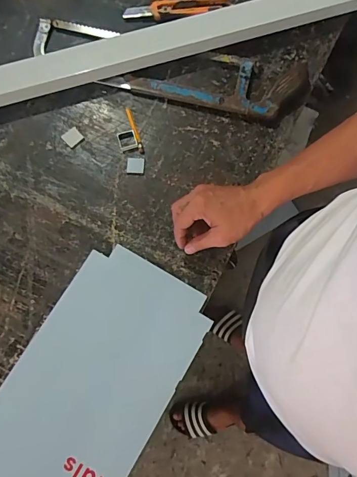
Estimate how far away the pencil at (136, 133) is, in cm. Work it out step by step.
Edge pixels: (127, 107), (143, 153)
Actual span parallel to the image plane: about 7.7 cm
Apparent span = sqrt((143 - 127)^2 + (153 - 107)^2) = 49 px
Focal length: about 380 px
Depth = focal length * actual span / apparent span = 380 * 7.7 / 49 = 59.7 cm
